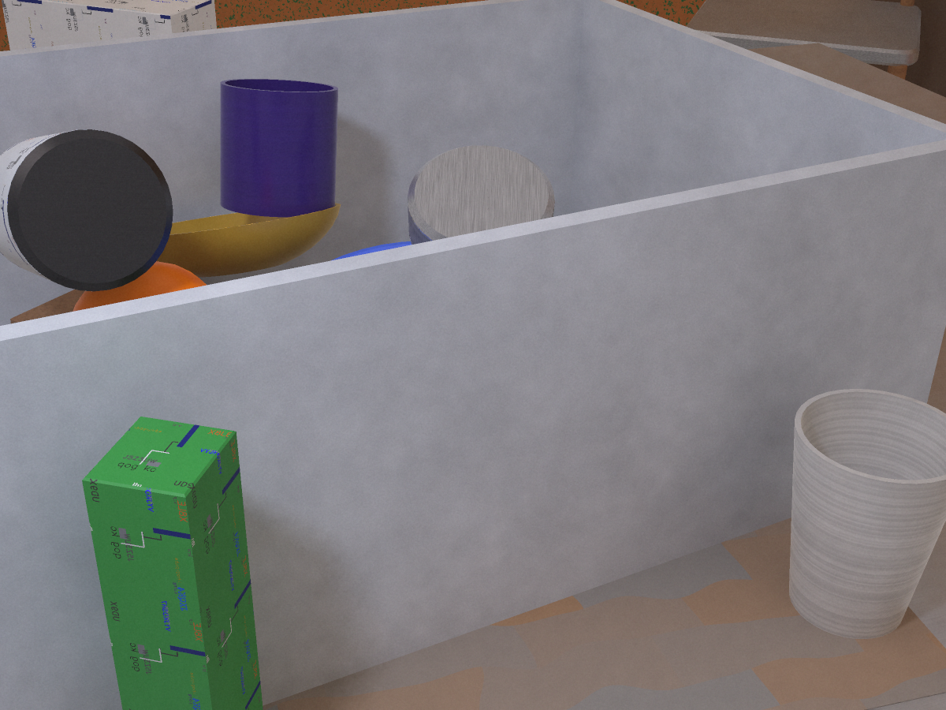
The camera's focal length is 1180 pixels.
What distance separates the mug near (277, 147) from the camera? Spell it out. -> Seven hundred thirty-three millimetres
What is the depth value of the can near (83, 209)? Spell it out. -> Five hundred thirty-eight millimetres
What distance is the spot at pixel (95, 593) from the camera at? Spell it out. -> Four hundred ninety-four millimetres
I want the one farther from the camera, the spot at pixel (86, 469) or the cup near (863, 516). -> The cup near (863, 516)
